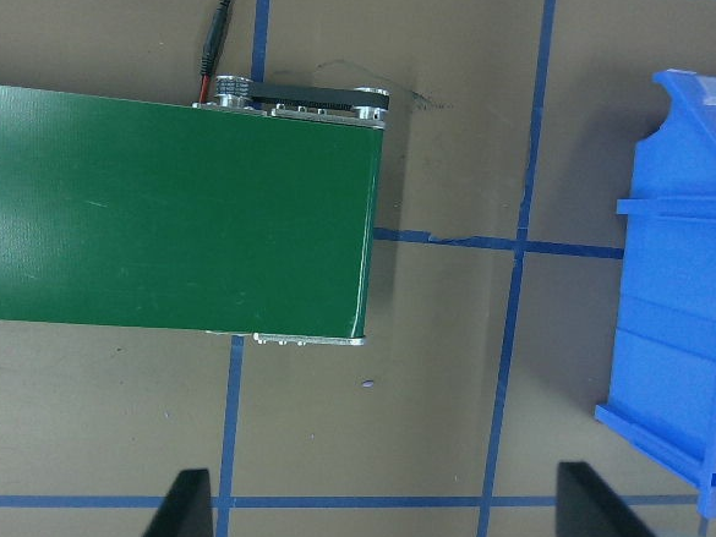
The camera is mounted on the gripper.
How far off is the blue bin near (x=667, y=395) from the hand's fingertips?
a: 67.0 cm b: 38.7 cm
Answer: b
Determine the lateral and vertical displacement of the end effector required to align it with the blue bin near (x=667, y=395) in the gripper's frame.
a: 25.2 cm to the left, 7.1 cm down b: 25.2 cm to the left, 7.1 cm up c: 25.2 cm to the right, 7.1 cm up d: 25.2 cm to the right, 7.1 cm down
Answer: d
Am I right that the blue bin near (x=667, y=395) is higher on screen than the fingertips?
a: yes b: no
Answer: a
